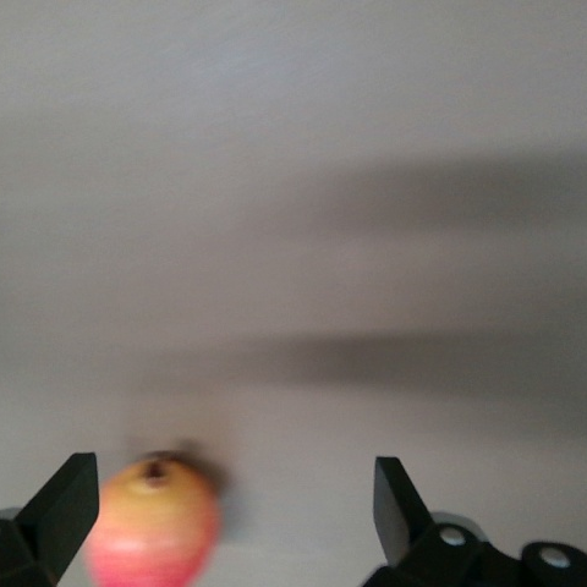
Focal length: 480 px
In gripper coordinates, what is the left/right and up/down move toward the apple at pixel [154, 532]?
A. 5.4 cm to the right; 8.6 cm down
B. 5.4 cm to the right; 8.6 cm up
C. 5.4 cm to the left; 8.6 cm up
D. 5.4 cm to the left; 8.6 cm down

D

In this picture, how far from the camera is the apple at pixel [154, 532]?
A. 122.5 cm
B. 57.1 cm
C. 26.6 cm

C

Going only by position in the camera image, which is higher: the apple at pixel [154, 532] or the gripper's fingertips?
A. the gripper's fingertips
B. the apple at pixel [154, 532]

A

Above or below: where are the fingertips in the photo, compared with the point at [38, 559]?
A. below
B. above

B

